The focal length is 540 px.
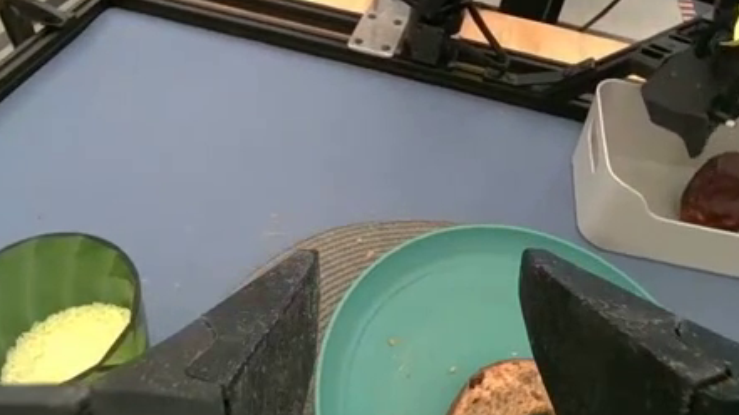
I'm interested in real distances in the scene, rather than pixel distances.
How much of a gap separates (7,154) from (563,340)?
1.667 ft

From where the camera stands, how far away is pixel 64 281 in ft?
0.99

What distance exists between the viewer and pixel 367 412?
1.113ft

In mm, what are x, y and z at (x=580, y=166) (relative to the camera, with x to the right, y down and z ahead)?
(186, -36, 474)

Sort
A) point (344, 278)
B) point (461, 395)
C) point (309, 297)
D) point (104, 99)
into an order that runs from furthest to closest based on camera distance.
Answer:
1. point (104, 99)
2. point (344, 278)
3. point (461, 395)
4. point (309, 297)

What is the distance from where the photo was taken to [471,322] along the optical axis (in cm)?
38.9

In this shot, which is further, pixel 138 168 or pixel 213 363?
pixel 138 168

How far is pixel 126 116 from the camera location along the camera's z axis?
504mm

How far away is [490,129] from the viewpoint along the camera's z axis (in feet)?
1.76

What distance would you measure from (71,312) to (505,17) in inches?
22.45

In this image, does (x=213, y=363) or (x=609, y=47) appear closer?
(x=213, y=363)

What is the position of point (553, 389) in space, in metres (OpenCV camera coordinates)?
(0.032, 0.031, 0.094)

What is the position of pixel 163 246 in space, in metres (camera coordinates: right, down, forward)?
(-0.157, 0.030, 0.417)

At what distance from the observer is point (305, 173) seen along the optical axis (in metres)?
0.48

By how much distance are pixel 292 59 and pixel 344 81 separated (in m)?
0.07

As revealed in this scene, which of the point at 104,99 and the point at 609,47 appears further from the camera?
the point at 609,47

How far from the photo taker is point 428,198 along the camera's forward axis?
47.1cm

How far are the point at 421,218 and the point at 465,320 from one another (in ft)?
0.33

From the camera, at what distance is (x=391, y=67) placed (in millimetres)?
575

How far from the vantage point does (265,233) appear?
433mm

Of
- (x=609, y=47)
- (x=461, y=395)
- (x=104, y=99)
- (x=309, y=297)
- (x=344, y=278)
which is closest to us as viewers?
(x=309, y=297)

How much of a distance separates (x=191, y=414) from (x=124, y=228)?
0.41 metres

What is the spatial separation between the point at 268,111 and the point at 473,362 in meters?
0.30
